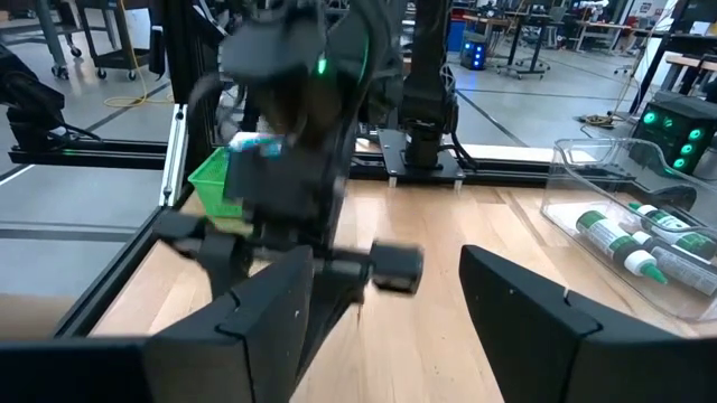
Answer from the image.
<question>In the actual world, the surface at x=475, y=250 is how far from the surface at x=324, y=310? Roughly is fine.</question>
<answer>15 cm.</answer>
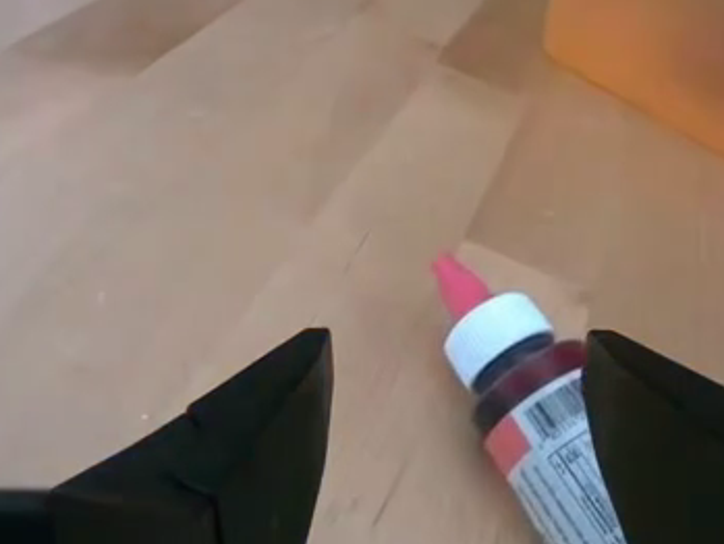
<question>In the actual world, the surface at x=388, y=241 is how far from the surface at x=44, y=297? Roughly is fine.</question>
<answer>11 cm.</answer>
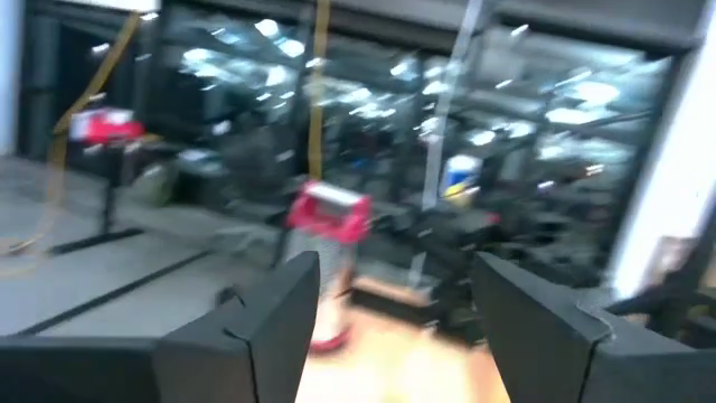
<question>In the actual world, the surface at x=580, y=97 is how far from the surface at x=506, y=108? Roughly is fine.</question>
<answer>62 cm.</answer>
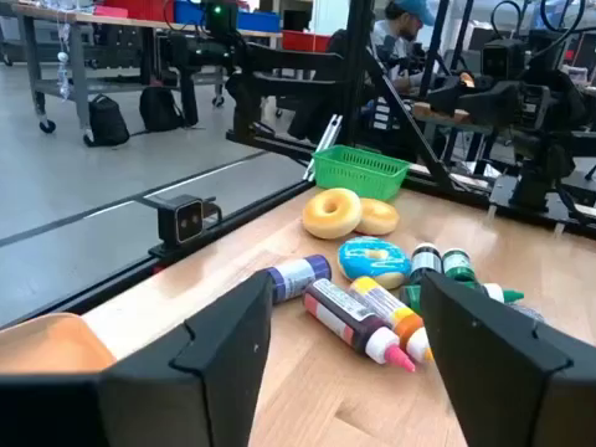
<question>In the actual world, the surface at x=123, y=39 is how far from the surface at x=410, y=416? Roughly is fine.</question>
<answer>385 cm.</answer>
